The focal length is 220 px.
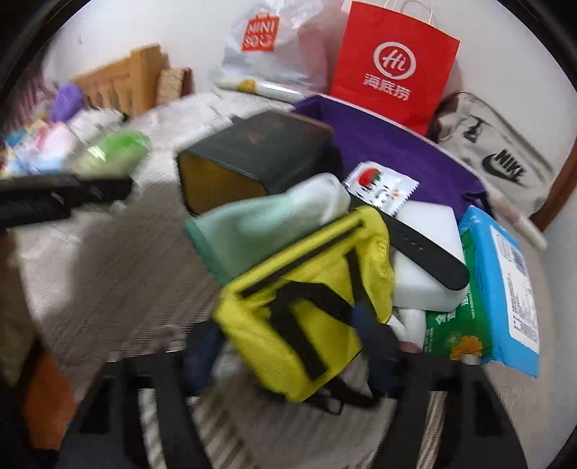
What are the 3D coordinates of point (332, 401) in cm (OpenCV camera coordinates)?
(2.3, 9.2, 10.6)

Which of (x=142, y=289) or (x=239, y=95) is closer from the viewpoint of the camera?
(x=142, y=289)

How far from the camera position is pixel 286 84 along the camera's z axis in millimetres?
372

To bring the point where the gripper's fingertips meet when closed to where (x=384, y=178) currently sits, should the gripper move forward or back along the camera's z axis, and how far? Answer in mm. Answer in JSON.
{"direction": "forward", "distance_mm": 42}

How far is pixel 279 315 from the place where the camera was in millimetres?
89

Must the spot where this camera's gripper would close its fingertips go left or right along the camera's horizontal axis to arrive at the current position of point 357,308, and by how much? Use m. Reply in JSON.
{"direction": "right", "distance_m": 0.028}

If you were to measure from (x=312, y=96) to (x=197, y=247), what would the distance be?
1.157 feet

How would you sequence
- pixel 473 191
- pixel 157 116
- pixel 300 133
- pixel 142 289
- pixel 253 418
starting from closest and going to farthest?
1. pixel 253 418
2. pixel 142 289
3. pixel 300 133
4. pixel 473 191
5. pixel 157 116

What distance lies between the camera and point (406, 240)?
0.406 feet

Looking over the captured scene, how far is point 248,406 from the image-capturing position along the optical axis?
98 mm

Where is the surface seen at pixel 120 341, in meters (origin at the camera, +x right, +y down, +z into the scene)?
(-0.111, 0.062, 0.101)

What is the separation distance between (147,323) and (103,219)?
12.0cm

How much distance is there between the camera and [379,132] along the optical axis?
0.326 metres

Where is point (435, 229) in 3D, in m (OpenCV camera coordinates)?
(0.101, -0.011, 0.134)

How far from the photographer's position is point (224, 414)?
3.63 inches

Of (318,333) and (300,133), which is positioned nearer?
(318,333)

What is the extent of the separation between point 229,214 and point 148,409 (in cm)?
12.5

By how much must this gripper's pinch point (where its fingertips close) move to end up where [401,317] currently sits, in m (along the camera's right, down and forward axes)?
(0.074, 0.013, 0.006)

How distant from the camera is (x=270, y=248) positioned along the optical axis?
0.380ft

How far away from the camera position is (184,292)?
13.2cm

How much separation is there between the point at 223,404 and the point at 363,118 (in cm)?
41.9

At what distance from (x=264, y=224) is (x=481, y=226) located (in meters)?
0.186

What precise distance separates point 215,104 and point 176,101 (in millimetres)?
111

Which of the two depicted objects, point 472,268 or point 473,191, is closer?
point 472,268

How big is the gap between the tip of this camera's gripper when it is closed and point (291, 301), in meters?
0.040

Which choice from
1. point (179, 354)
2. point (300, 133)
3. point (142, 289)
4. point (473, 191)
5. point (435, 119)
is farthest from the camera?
point (435, 119)

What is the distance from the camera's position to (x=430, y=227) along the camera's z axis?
13.6 cm
